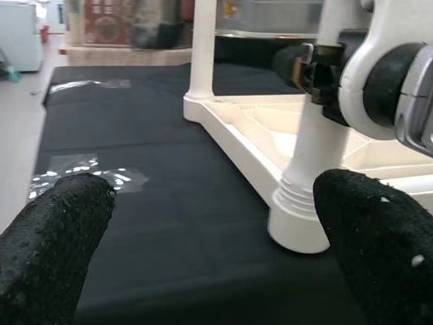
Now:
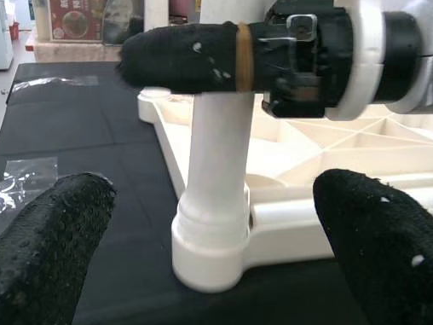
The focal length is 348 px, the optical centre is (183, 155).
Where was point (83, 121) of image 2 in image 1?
[118, 122]
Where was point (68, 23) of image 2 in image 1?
[100, 28]
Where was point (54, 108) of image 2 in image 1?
[91, 109]
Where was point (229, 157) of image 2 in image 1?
moved
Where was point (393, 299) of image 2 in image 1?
on the gripper
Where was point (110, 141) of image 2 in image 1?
[144, 140]
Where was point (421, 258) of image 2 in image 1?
on the gripper
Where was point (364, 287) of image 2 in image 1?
on the gripper
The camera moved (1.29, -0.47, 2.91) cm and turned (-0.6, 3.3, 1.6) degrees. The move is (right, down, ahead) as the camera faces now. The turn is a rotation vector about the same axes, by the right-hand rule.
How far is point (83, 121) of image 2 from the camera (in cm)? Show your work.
Same point in image 1: (118, 122)
Lens distortion: small
Corrected for the turn = (118, 122) rotated by (0.6, -3.3, -1.6) degrees = (96, 120)
Parallax in x = 96 − 83 = 13 px
Pixels from centre = 96 − 183 = -87 px
Depth = (focal length × move right − pixels from centre × move ahead) / parallax = (348 × 1.29 − (-87) × 2.91) / 13 = (448.92 − (-253.17)) / 13 = 702.09 / 13 = 54.0 cm
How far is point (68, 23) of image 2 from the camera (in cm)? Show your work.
Same point in image 1: (100, 28)
Lens distortion: small
Corrected for the turn = (100, 28) rotated by (0.6, -3.3, -1.6) degrees = (74, 24)
Parallax in x = 74 − 68 = 6 px, too small to triangulate
Depth ≈ 127.8 cm
